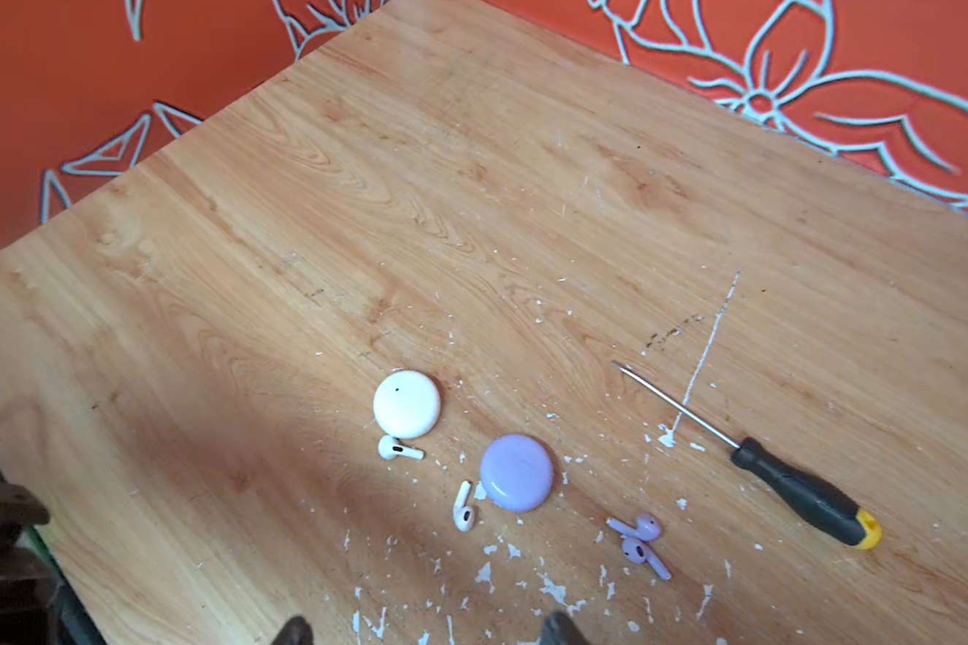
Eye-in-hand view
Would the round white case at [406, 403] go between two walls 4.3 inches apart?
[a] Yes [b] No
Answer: [a]
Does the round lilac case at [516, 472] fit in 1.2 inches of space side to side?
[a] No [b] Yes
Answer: [a]
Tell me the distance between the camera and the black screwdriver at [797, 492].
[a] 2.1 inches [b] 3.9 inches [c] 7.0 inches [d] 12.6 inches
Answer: [d]
